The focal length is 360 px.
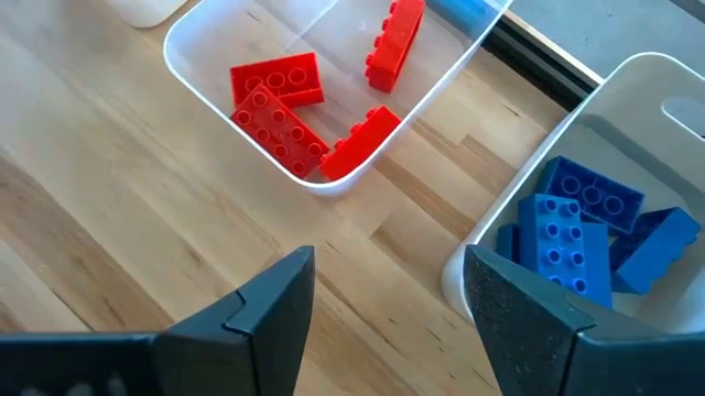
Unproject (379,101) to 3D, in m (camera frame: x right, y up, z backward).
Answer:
(0.016, 0.079, -0.287)

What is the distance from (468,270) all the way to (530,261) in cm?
14.7

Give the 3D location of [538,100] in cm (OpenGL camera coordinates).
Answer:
(14.7, 8.1, -29.2)

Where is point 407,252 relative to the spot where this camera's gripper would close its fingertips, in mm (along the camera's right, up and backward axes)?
(25, -21, -156)

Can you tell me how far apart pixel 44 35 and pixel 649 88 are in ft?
1.502

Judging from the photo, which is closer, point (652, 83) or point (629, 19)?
point (652, 83)

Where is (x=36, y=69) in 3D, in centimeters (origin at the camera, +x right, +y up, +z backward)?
(-26.3, 10.6, -28.8)

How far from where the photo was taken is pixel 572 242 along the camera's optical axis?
0.221 metres

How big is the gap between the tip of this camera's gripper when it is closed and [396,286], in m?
0.158

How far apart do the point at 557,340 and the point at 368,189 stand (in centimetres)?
21.6

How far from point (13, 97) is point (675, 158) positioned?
0.507 metres

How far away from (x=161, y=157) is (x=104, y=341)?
27.6cm

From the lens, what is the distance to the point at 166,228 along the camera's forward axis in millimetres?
264

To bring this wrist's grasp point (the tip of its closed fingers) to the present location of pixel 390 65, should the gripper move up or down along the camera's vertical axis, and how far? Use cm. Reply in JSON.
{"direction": "up", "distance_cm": 11.5}

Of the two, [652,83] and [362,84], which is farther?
[362,84]

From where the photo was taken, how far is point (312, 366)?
9.73 inches

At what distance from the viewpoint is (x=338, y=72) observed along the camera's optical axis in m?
0.292

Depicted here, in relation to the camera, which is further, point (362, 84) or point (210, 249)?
point (362, 84)

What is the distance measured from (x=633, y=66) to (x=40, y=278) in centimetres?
42.2

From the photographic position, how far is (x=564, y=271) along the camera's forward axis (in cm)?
21.5

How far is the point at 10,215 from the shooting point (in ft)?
0.863

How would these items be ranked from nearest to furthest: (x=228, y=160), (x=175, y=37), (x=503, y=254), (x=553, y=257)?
(x=553, y=257), (x=503, y=254), (x=228, y=160), (x=175, y=37)

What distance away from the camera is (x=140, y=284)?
0.837 feet

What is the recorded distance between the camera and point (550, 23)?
127.3 centimetres

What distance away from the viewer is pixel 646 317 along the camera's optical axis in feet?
0.818

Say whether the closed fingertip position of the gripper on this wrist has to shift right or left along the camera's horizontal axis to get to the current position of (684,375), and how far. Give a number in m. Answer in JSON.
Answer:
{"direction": "right", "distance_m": 0.027}

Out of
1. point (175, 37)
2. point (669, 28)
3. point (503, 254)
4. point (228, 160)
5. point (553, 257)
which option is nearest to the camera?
point (553, 257)
